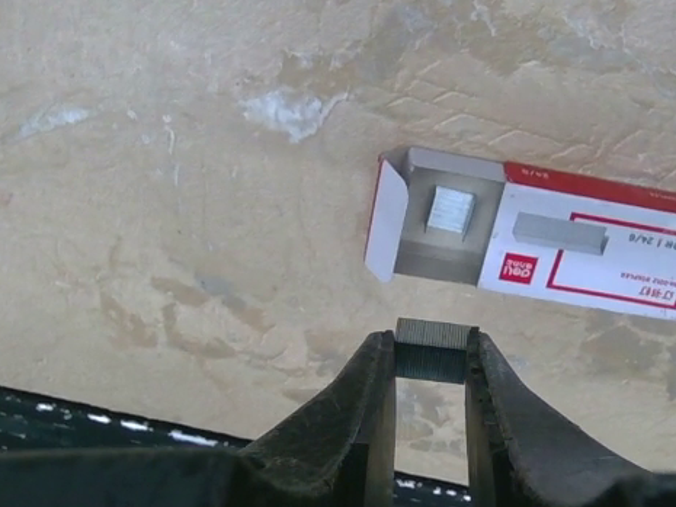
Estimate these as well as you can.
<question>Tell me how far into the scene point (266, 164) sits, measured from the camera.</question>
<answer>That's 0.197 m.</answer>
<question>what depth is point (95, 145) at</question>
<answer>Roughly 0.202 m.</answer>
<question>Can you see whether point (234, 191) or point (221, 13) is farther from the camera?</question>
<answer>Probably point (234, 191).</answer>
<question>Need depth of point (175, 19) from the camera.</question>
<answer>0.178 m or so.</answer>
